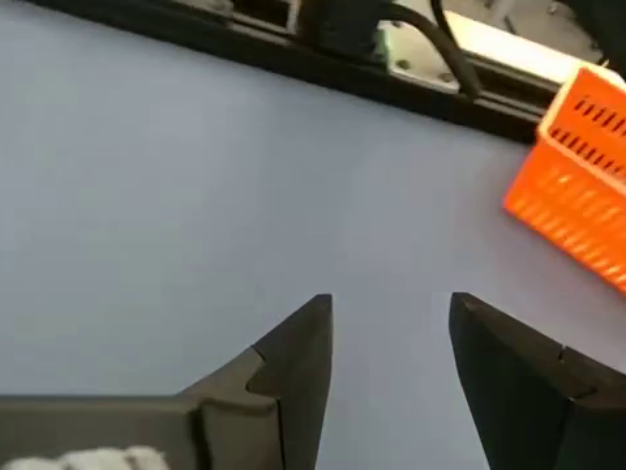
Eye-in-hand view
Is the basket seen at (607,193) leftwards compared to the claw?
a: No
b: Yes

a: No

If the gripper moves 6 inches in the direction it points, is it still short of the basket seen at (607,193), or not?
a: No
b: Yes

a: No

